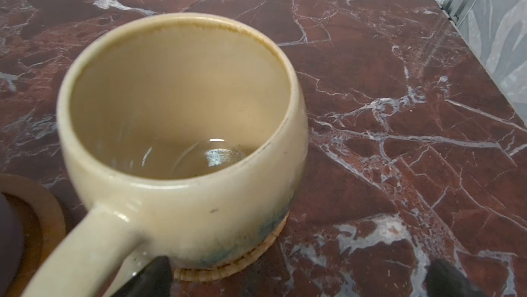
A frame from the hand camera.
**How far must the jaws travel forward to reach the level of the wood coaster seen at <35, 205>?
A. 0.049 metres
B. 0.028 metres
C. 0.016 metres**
A

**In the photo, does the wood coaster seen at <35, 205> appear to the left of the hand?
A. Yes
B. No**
A

